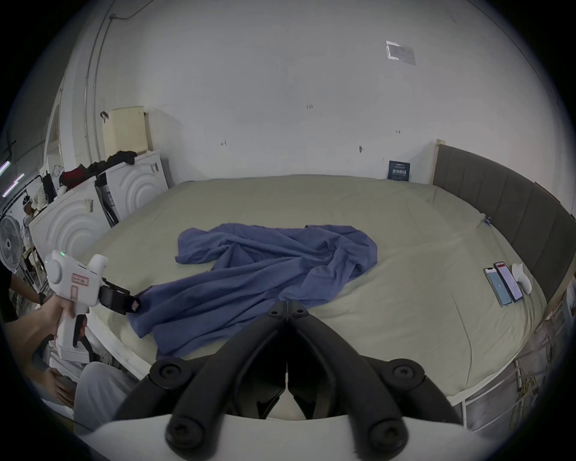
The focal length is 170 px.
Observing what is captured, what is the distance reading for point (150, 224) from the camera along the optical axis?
617mm

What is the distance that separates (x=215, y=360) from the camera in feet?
0.164

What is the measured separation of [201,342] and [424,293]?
1.467ft

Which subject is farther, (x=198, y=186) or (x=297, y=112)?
(x=198, y=186)

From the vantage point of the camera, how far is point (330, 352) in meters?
0.057

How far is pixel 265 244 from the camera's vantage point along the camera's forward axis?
0.418 metres

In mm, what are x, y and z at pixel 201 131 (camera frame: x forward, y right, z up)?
(1083, -681, 783)

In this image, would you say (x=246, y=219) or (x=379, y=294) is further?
(x=246, y=219)

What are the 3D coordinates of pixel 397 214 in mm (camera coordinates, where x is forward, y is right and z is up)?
(554, 411, 60)

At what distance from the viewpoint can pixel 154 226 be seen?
0.605m

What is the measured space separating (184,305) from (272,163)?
43.18 inches

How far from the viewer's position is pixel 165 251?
1.491 feet

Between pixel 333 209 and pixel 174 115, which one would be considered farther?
pixel 174 115

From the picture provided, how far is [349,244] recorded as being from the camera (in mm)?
359

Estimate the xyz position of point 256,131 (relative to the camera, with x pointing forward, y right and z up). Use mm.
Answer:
(1053, -219, 694)

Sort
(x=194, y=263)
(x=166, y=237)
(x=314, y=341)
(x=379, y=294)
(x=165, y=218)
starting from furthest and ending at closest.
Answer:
(x=165, y=218) → (x=166, y=237) → (x=194, y=263) → (x=379, y=294) → (x=314, y=341)

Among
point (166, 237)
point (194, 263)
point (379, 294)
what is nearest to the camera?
point (379, 294)

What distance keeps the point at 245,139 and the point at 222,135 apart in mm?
192

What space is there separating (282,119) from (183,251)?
1.015m

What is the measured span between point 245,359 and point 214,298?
10.90 inches

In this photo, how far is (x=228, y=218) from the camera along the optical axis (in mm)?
600

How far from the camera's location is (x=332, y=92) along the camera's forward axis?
32.94 inches

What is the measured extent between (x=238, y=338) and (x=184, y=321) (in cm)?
26.5
